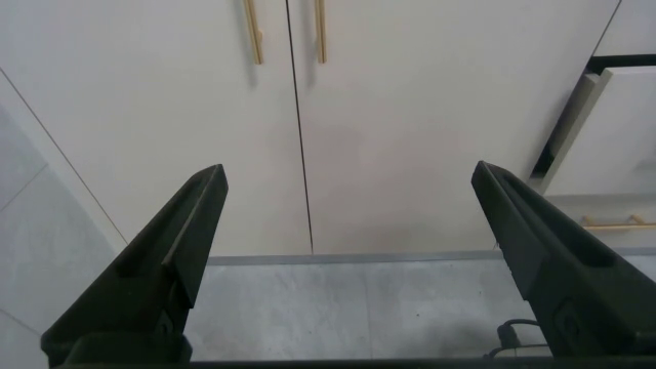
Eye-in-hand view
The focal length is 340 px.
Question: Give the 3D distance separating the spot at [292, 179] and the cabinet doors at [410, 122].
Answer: Approximately 8 inches

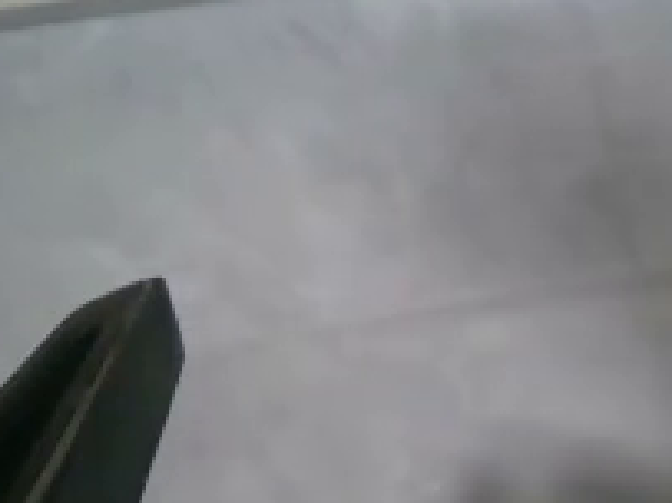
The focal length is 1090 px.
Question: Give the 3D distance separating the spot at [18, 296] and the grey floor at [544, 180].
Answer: Approximately 15 inches

